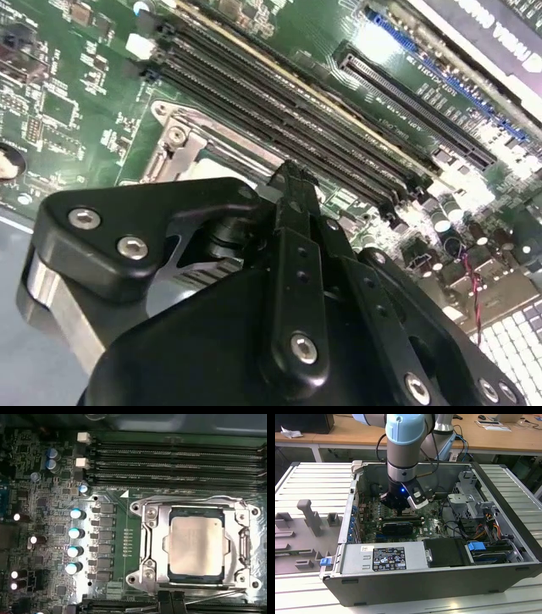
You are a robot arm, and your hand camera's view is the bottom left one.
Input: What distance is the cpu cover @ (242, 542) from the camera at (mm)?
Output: approximately 177 millimetres
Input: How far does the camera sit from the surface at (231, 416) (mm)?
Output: approximately 168 millimetres
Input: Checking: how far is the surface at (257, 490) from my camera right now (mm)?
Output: approximately 184 millimetres
